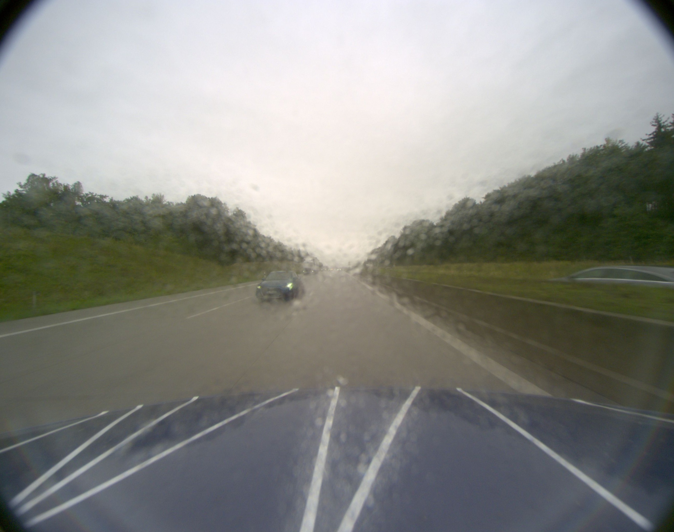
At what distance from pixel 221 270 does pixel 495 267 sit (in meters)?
45.6

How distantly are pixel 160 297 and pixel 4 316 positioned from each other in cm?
657

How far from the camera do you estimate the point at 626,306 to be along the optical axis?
406 cm

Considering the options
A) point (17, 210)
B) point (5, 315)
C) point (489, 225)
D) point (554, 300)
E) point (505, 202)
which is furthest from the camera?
point (489, 225)

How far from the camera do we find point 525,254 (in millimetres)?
50338

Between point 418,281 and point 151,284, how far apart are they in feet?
73.8

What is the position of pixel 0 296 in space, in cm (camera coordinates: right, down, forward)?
(-1536, 124, 1075)

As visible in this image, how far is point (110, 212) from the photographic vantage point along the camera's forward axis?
185ft

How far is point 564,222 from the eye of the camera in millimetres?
45429

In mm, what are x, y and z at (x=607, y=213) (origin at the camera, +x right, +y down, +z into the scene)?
(39340, -8086, 34623)

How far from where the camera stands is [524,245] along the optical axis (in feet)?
166

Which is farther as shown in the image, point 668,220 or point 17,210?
point 668,220

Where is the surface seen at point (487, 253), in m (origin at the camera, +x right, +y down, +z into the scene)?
(38.73, -3.96, 61.40)

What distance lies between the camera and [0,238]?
54.2ft

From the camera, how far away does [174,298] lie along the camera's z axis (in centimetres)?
1529

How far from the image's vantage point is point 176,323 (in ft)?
25.4

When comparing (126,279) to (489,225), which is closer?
(126,279)

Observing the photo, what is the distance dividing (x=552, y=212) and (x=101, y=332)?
70.6 m

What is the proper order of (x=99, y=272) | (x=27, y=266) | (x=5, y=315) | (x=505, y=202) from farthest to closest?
1. (x=505, y=202)
2. (x=99, y=272)
3. (x=27, y=266)
4. (x=5, y=315)

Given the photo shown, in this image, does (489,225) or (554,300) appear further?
(489,225)

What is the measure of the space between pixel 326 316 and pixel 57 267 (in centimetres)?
2059

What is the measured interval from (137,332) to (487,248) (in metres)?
70.4

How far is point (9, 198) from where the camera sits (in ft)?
64.9
